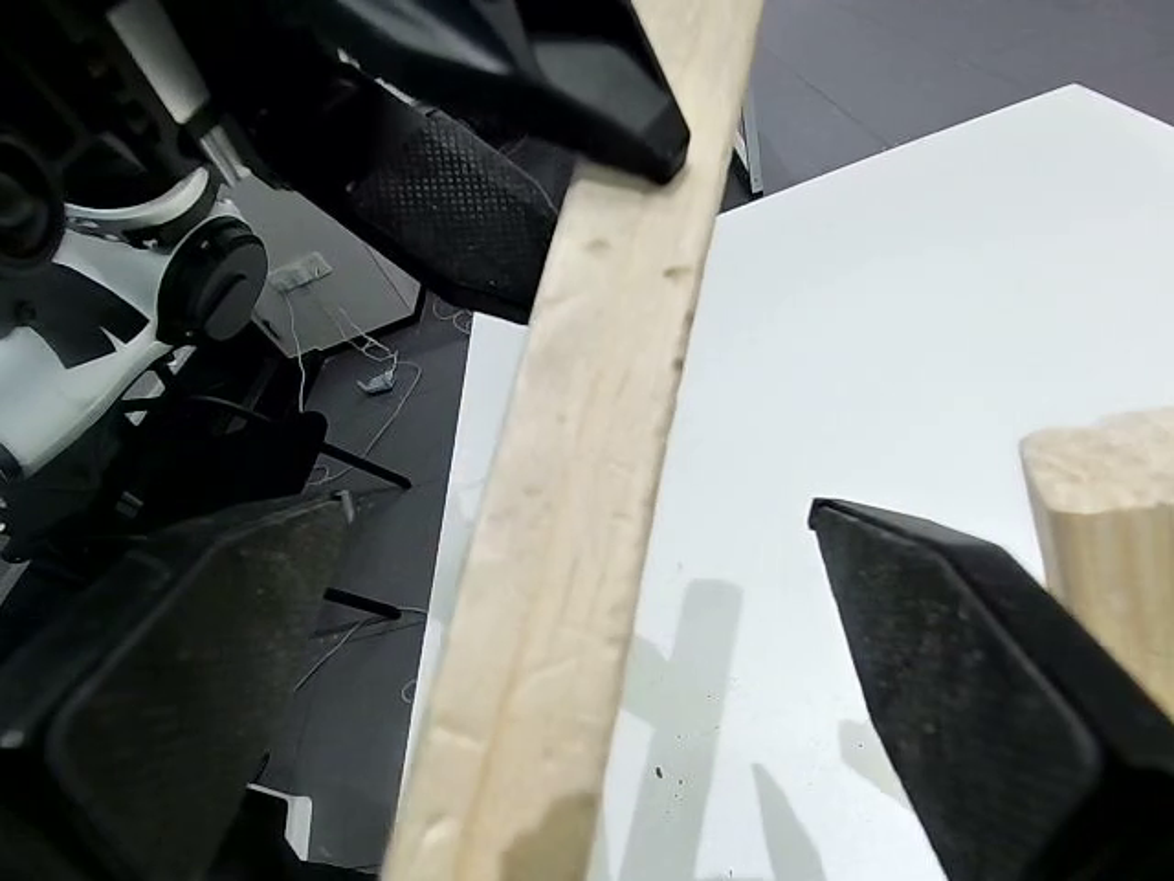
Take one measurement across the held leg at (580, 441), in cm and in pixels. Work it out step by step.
Real size: about 2.3 cm
Edge pixels: (505, 426), (663, 458)
Size in the image = sqrt((663 - 505)^2 + (458 - 426)^2) = 161 px
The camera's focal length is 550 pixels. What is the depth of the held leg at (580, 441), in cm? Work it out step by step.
Depth = focal length * real size / size in the image = 550 * 2.3 / 161 = 7.9 cm
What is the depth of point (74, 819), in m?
0.049
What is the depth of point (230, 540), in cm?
6.9
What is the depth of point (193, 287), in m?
0.242
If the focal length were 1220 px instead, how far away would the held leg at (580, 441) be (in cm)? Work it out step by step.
Depth = focal length * real size / size in the image = 1220 * 2.3 / 161 = 17.4 cm
